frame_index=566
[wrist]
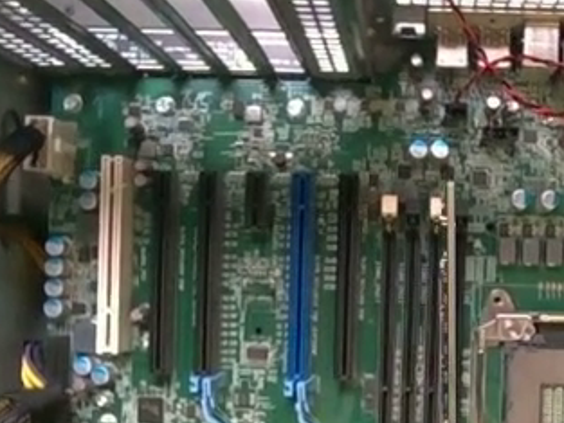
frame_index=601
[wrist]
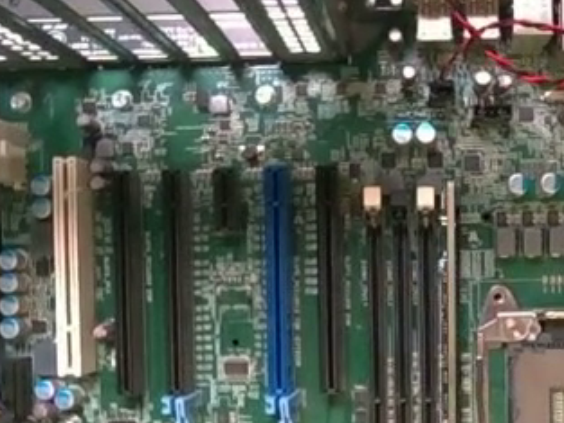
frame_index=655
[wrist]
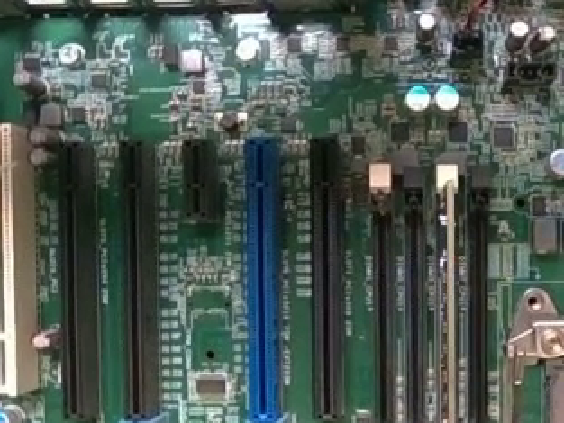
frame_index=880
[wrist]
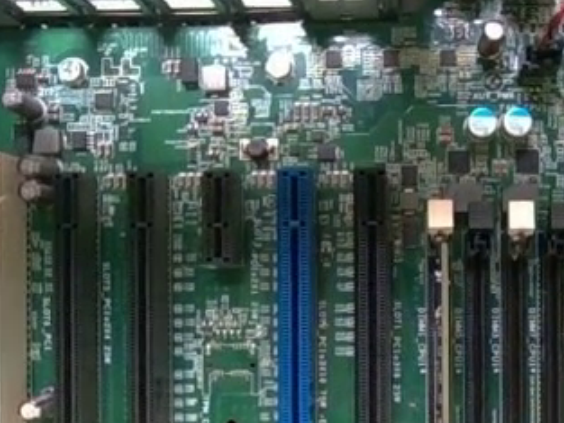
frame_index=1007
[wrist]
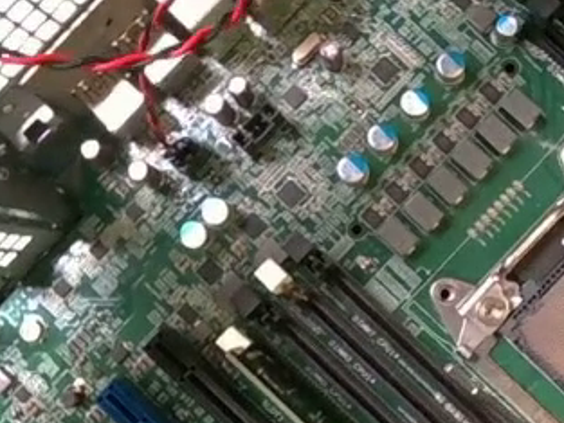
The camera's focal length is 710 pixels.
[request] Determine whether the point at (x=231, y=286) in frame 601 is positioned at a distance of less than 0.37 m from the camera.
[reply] Yes.
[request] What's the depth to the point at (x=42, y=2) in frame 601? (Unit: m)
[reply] About 0.241 m.
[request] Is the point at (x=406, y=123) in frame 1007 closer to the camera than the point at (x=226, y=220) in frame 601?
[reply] Yes.
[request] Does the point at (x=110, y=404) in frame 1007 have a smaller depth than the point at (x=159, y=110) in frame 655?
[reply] Yes.
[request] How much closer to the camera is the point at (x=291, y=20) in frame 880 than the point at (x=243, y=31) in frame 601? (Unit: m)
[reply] 0.056 m.
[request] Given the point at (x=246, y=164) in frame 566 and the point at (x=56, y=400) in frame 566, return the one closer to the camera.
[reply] The point at (x=56, y=400) in frame 566.
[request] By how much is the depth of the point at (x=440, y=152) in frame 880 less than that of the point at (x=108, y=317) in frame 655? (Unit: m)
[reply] 0.050 m.
